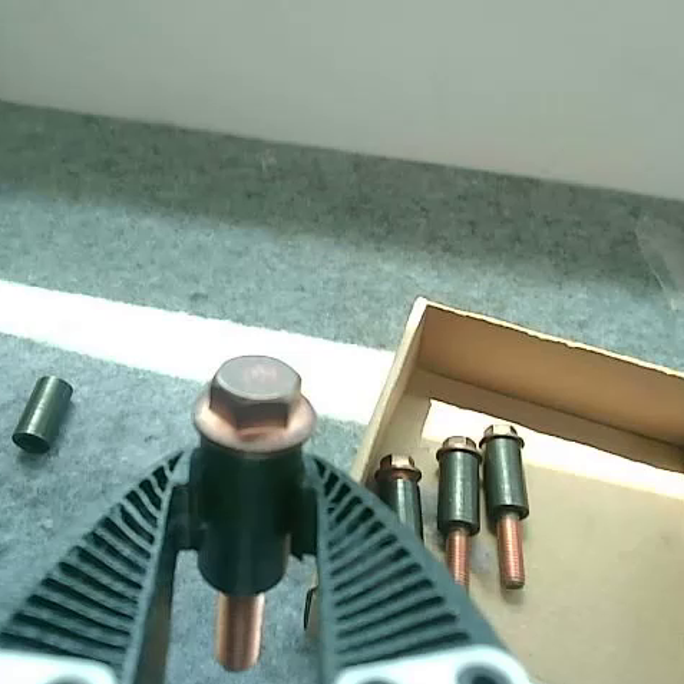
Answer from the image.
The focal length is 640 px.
If the image centre were the origin and the x-axis pointed right, would the loose sleeve at pixel column 45, row 415's x value be negative or positive? Negative.
Would a person facing the camera need to reach to their right to get the loose sleeve at pixel column 45, row 415? Yes.
Suppose the lens is sharp at the distance of the loose sleeve at pixel column 45, row 415. Is the dark sleeve at pixel column 254, row 488 blurry from being behind the focus or in front of the focus? In front of the focus.
